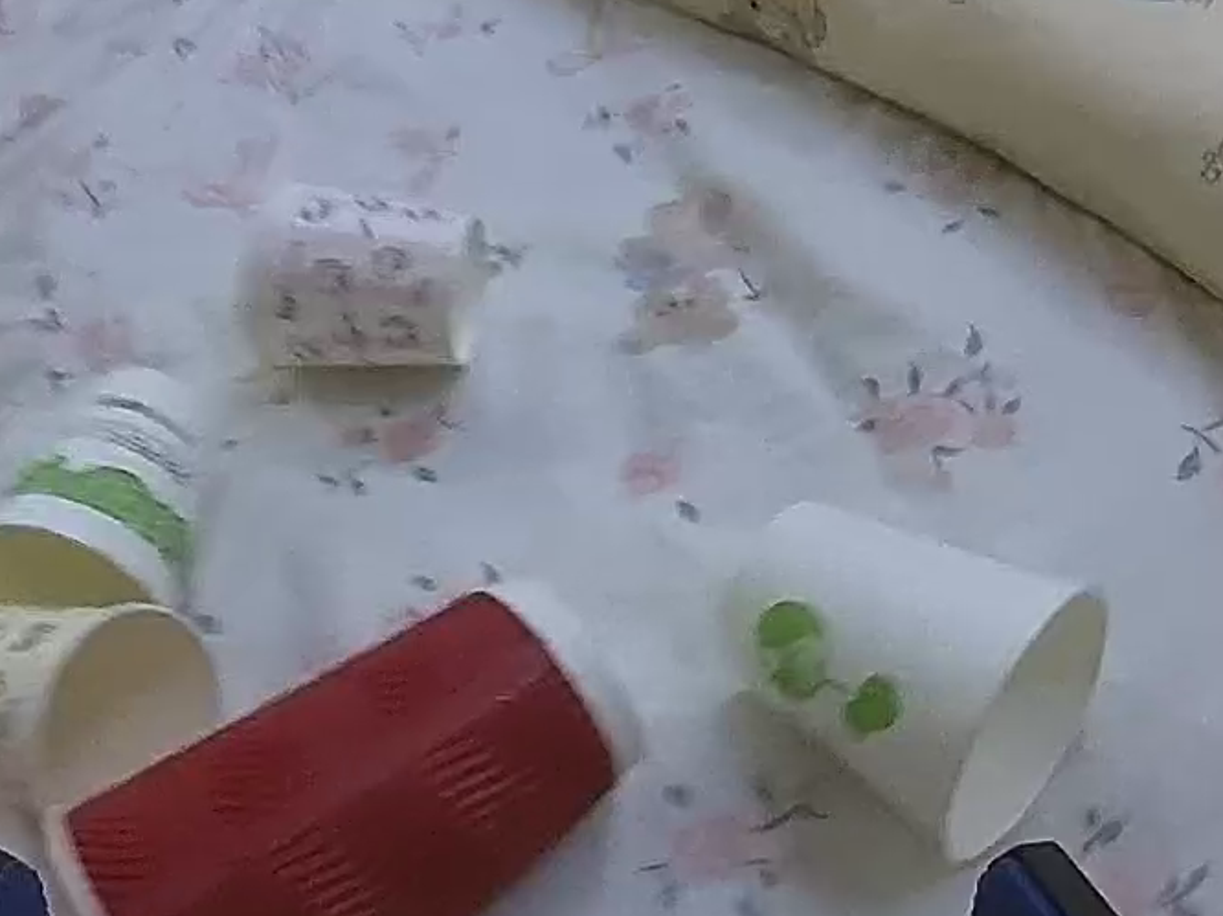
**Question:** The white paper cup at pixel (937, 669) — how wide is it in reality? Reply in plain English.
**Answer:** 0.059m

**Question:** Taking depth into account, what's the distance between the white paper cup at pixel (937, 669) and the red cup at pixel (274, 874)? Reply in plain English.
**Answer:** The distance is about 0.149m.

